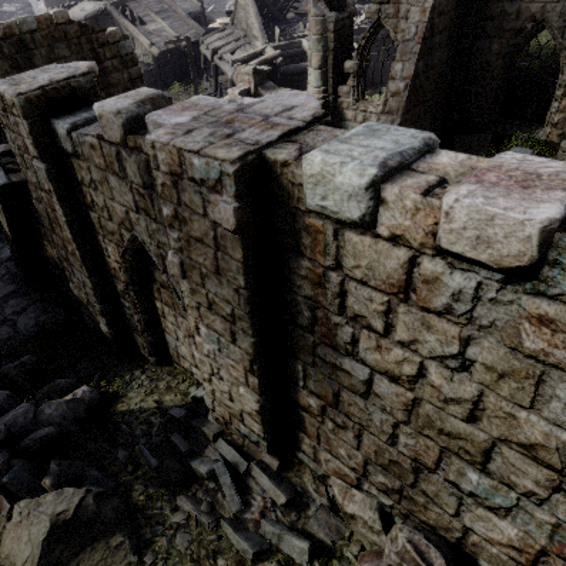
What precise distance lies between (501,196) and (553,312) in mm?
778

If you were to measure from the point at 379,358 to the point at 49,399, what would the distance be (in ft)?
23.3

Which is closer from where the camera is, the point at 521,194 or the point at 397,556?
the point at 521,194

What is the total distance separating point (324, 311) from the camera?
4.47 meters

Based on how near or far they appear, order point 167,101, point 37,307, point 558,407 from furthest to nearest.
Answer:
point 37,307, point 167,101, point 558,407

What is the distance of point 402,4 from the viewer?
1693 cm

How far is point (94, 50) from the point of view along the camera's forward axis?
16703 mm

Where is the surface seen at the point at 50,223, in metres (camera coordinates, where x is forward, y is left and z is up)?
(8.26, 4.44, 1.14)

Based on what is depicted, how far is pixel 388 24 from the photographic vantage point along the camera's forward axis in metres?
17.5

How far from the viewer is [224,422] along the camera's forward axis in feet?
22.7

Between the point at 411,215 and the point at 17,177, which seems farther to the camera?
the point at 17,177

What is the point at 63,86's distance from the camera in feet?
22.3

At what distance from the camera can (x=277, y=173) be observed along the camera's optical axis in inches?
156

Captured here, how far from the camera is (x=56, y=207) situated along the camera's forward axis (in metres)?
7.55

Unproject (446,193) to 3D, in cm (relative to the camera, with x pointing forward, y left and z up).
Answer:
(307, -101, 56)

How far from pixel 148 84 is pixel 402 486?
3774 centimetres

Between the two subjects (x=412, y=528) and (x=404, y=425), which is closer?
(x=404, y=425)

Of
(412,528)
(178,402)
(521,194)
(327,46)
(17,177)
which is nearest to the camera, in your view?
(521,194)

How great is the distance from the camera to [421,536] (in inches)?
191

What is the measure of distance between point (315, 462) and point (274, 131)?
4346 mm

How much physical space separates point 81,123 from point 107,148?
1.07 m

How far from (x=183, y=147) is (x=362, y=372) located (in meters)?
2.72

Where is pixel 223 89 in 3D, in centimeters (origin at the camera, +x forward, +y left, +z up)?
(3269, 441, 1362)
